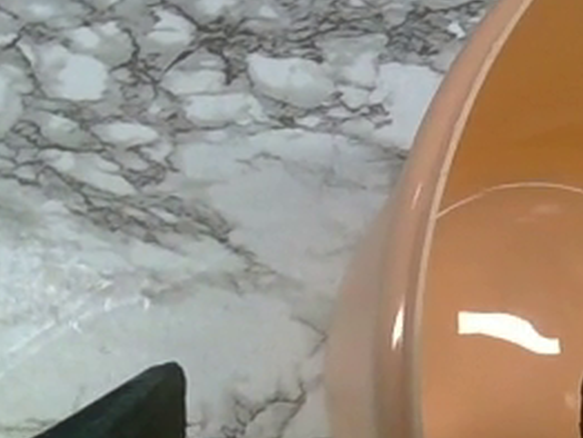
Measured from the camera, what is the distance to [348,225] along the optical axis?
0.40m

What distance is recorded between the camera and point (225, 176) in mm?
397

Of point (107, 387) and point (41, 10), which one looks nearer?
point (107, 387)

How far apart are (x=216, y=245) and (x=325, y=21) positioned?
11.6 centimetres

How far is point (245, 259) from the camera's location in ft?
1.28

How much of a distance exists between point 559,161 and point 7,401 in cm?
25.7

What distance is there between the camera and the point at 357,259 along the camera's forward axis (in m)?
0.39

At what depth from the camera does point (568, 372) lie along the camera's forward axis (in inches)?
15.46

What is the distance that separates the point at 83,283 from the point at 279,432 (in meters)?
0.10

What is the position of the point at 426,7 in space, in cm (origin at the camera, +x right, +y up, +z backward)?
(6.5, 10.1, -41.8)

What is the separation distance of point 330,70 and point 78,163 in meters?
0.12

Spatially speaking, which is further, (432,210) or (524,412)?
(524,412)

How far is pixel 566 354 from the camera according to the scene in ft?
1.29

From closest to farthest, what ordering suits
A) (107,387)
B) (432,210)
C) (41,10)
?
(432,210)
(107,387)
(41,10)

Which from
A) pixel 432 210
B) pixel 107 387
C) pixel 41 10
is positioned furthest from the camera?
pixel 41 10

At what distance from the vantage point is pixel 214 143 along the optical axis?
0.40 meters

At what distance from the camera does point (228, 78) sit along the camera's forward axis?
0.41 m

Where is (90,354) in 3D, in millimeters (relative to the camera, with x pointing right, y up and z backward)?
(-83, -58, -379)

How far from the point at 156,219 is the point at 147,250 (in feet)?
0.05

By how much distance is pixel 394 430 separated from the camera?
0.15 meters

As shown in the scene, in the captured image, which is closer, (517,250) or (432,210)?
(432,210)

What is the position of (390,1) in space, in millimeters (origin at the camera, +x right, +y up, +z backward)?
(48, 103, -418)

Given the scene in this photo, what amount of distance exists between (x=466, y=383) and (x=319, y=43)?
0.17m
